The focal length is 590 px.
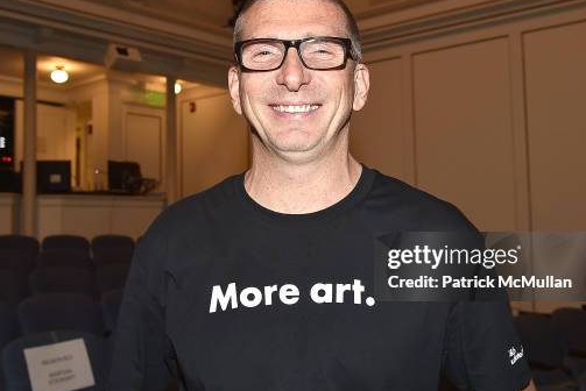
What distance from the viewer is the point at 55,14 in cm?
559

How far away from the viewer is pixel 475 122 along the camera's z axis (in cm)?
589

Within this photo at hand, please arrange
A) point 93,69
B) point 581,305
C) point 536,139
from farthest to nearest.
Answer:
point 93,69, point 536,139, point 581,305

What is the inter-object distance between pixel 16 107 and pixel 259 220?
30.0 ft

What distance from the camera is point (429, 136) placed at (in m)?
6.26

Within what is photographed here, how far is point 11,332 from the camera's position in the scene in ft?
9.03

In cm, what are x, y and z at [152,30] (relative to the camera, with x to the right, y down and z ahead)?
(-150, -176, 626)

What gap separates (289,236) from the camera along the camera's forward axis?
913mm

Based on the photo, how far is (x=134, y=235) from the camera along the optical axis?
6.76 m

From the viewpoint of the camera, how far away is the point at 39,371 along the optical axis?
2.14 meters

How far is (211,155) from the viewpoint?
8.63 meters

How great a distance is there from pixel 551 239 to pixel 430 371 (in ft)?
0.90

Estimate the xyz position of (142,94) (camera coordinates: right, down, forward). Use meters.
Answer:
(-2.26, -1.52, 8.88)

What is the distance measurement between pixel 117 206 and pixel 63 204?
2.12 ft

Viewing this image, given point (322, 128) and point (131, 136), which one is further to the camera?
point (131, 136)

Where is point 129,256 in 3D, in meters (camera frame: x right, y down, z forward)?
(-1.34, 0.50, 4.88)

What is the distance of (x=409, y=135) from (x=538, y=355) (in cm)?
358

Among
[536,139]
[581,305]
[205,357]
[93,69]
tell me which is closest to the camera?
[205,357]

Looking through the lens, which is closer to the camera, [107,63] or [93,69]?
[107,63]

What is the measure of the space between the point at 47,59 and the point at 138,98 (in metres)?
1.62

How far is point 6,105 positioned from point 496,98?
274 inches

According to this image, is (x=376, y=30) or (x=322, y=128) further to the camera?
(x=376, y=30)

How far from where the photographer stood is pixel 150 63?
6.95m
